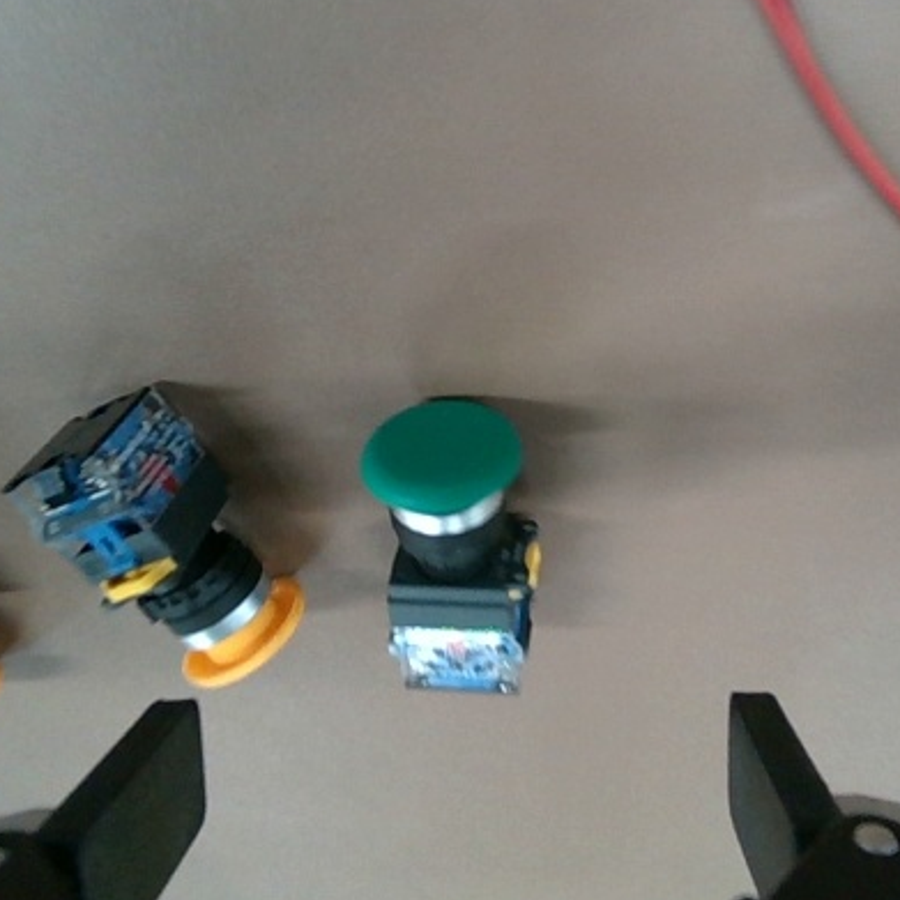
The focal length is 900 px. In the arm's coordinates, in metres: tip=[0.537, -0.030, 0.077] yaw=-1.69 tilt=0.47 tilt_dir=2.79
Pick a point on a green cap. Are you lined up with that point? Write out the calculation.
Green cap: pixel (443, 454)
Going straight down, the gripper lands at: (524, 446)
Gap right in the picture ≈ -0.016 m
Gap up in the picture ≈ 0.011 m
Picture right, in the arm's axes = (cos(yaw), sin(yaw)) = (cos(-1.69), sin(-1.69)) = (-0.119, -0.993)
Picture up, in the arm's axes = (-sin(yaw), cos(yaw)) = (0.993, -0.119)
Move = gap right · picture right + gap up · picture up = -0.016 · (-0.119, -0.993) + 0.011 · (0.993, -0.119) = (0.013, 0.015) m
Goal = tip + move = (0.537, -0.030) + (0.013, 0.015) = (0.550, -0.015) m
Distance to move = √(0.013² + 0.015²) = 0.01985 m
Lined up (within 0.02 m)? 0.01985 < 0.02, so yes
